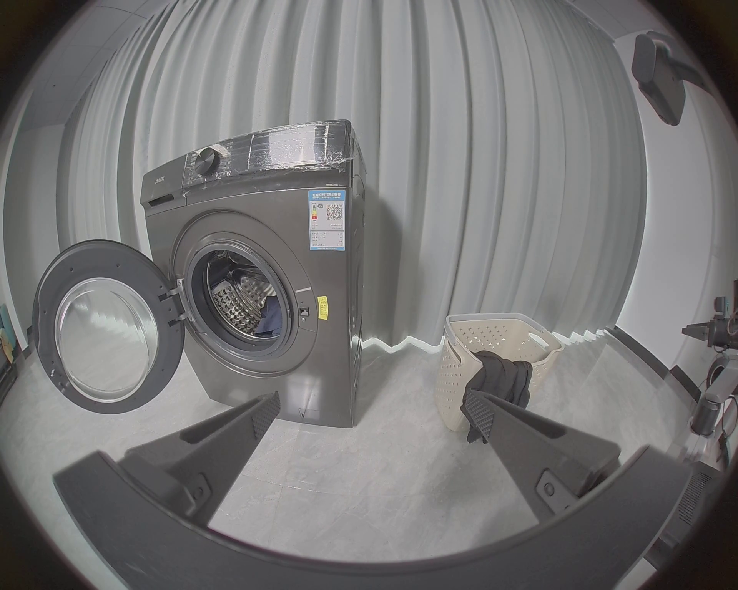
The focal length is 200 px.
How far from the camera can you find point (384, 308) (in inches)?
39.71

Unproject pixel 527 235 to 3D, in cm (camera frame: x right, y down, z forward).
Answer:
(82.0, -29.9, 83.5)

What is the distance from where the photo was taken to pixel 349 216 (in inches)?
13.43

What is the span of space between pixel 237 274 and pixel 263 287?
0.13 metres

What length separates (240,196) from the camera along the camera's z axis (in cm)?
32.5

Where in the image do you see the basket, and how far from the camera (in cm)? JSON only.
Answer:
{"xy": [499, 342], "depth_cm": 72.1}

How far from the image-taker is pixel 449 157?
2.345ft

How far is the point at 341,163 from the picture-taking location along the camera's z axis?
0.29 m

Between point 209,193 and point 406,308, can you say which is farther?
point 406,308

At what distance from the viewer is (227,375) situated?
537mm

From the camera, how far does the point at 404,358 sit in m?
0.98

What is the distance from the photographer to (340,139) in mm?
280

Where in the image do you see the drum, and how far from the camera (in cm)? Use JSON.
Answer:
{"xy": [243, 299], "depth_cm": 73.1}

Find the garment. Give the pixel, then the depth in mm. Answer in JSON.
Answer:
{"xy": [499, 381], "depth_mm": 404}

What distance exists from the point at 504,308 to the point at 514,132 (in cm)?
91.6

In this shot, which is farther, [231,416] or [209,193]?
[209,193]

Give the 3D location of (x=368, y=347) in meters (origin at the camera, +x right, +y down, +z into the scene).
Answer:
(-0.003, 0.290, 1.066)

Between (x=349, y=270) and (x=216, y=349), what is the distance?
1.599ft

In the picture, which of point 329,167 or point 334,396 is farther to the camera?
point 334,396

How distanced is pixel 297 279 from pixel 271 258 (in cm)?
7.1
